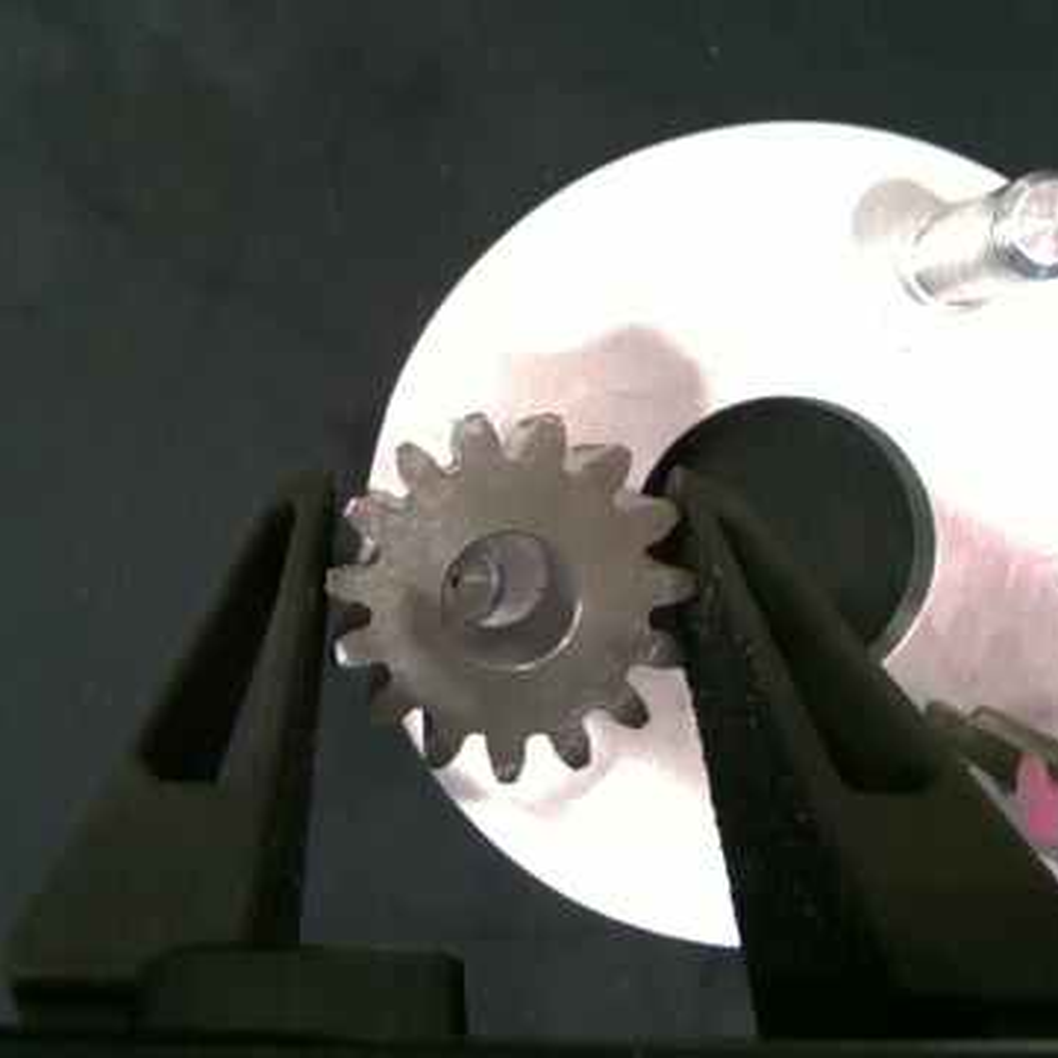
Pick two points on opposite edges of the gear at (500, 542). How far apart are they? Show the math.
Physical size ≈ 3.7 cm
Edges: (477, 414), (535, 732)
Size in the image = √((535 - 477)² + (732 - 414)²) = 323 px
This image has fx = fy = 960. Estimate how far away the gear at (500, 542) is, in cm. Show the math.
Depth = focal length × physical size / size in the image = 960 × 3.7 / 323 = 11.0 cm
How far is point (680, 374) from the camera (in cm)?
15.4
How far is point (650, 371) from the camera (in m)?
0.154
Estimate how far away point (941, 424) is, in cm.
15.4
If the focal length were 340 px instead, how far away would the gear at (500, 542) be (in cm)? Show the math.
Depth = focal length × physical size / size in the image = 340 × 3.7 / 323 = 3.9 cm
